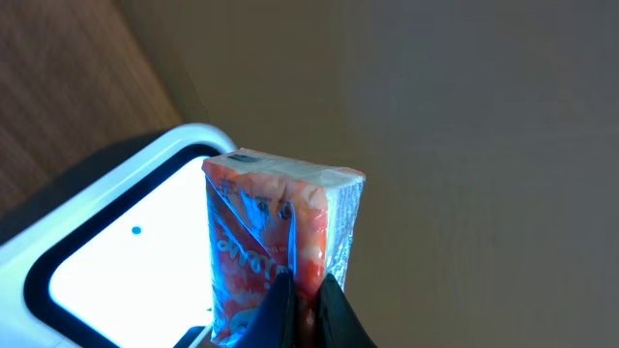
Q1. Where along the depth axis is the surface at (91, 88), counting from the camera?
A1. About 18 cm

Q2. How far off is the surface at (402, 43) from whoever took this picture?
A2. About 16 cm

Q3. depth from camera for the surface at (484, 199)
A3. About 19 cm

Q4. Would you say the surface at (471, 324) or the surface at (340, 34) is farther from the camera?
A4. The surface at (471, 324)

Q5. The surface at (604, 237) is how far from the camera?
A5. About 18 cm

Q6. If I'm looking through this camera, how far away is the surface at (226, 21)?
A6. About 18 cm

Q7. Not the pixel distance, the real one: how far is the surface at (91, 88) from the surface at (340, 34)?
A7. About 15 cm

